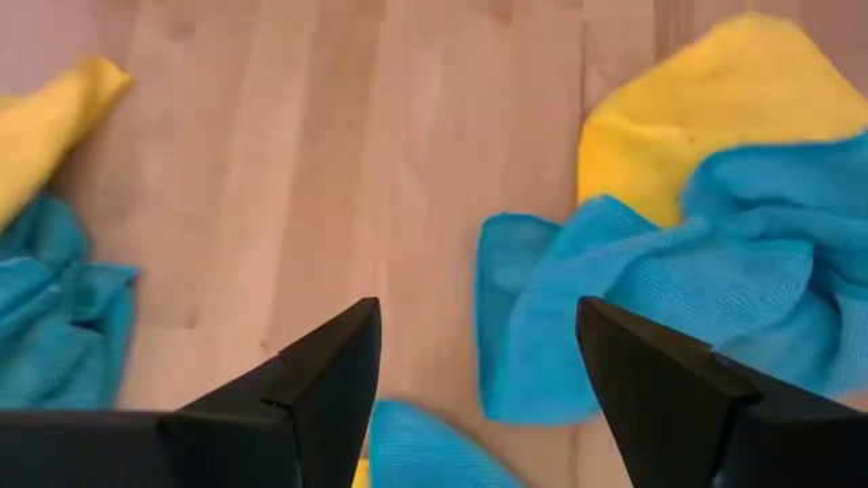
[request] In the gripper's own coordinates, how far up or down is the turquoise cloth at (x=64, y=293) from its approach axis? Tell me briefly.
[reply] Shift 5.8 cm down.
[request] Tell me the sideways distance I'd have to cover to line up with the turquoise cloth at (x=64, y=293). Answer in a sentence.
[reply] Compared with the fingertips, the turquoise cloth at (x=64, y=293) sits off to the side by 23.3 cm left.
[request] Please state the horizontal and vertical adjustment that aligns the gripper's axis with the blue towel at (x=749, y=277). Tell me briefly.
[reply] Shift 13.3 cm right and 2.5 cm down.
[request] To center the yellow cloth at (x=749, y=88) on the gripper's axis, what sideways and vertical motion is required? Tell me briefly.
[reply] It's 18.6 cm right and 5.6 cm up.
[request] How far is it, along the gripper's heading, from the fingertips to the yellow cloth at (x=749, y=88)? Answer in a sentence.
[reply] For the fingertips to be even with the yellow cloth at (x=749, y=88), the arm must advance 19.6 cm.
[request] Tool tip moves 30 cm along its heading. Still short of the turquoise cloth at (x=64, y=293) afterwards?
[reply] No
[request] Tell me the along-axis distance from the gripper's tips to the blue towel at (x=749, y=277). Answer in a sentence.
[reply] In the pointing direction, the distance still to close between the jaws and the blue towel at (x=749, y=277) is 8.7 cm.
